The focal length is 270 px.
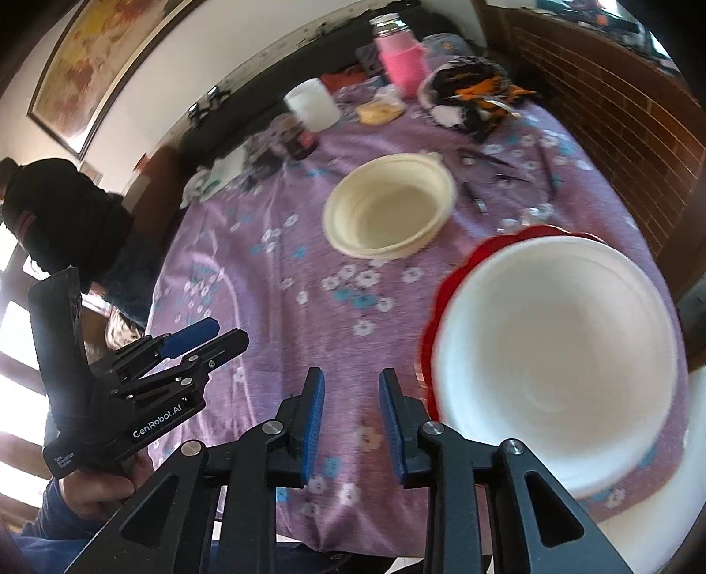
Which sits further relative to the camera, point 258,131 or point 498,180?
point 258,131

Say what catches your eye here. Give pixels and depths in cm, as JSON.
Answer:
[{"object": "red plate", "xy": [446, 282], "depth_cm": 20.1}]

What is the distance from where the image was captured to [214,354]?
0.170 m

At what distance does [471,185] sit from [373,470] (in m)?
0.319

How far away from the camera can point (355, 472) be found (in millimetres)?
205

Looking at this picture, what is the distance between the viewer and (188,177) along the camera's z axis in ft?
5.046

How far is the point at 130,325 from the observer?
66.88 inches

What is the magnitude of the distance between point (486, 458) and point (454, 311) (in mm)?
102

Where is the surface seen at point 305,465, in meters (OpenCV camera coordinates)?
(-0.012, 0.047, 0.068)

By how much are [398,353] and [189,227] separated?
26.35 inches

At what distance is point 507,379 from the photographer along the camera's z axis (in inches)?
5.96

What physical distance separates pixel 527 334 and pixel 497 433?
0.069 meters

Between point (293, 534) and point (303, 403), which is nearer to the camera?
point (303, 403)

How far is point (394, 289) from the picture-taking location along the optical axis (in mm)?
274

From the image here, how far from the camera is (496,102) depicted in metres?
0.258

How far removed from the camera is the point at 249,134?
132.9cm

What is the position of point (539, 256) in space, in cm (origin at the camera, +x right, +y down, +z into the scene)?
(12.4, -3.1, 14.2)

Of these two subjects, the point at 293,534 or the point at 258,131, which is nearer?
the point at 293,534
